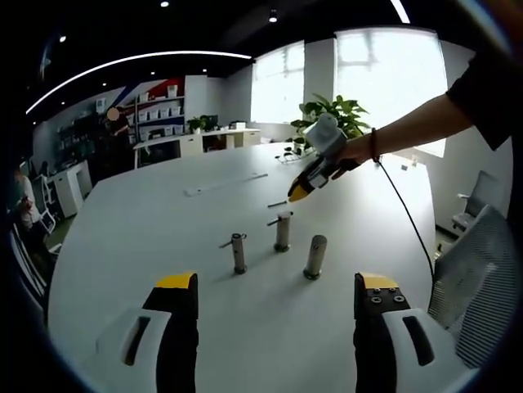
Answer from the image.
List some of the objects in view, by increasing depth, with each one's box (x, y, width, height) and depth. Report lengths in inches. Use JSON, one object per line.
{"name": "metal cylinder", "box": [303, 235, 25, 45], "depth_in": 8.5}
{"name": "metal cylinder", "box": [231, 233, 16, 41], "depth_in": 8.8}
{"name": "metal cylinder", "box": [274, 211, 19, 41], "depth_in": 10.6}
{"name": "green potted plant", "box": [286, 93, 84, 63], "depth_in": 29.2}
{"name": "white cabinet", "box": [179, 135, 24, 22], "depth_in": 105.7}
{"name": "green potted plant", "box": [187, 115, 20, 19], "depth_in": 118.7}
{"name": "white storage bin", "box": [149, 110, 10, 10], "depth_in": 146.9}
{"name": "white storage bin", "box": [168, 85, 10, 13], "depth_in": 152.6}
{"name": "white storage bin", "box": [171, 106, 10, 10], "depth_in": 165.4}
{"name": "white storage bin", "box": [173, 124, 11, 11], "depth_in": 174.4}

